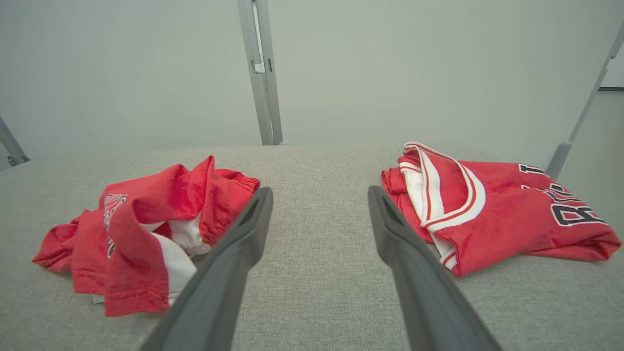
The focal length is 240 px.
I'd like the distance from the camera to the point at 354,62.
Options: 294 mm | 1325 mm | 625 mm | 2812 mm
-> 625 mm
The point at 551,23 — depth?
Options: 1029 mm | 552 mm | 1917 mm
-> 552 mm
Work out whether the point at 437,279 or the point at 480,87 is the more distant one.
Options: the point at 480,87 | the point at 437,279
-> the point at 480,87
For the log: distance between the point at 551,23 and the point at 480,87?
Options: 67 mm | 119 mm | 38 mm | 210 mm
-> 210 mm
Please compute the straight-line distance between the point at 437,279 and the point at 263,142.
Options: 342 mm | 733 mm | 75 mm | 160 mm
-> 733 mm
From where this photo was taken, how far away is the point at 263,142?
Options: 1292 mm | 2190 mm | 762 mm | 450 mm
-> 762 mm
